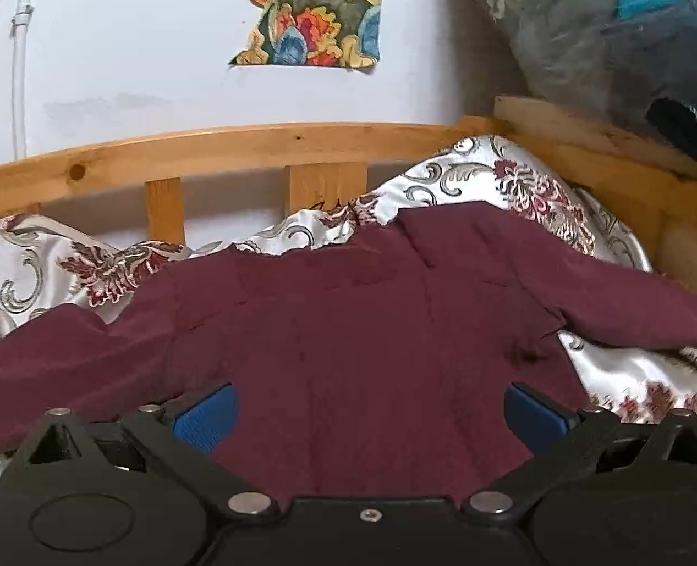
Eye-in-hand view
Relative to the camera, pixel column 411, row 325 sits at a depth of 0.36m.
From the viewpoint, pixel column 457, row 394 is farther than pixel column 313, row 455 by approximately 0.05m.
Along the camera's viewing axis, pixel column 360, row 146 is 0.55m out.
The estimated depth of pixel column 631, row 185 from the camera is 0.45m.
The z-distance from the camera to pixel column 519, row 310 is 0.36m.
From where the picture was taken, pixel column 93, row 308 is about 0.34m away.
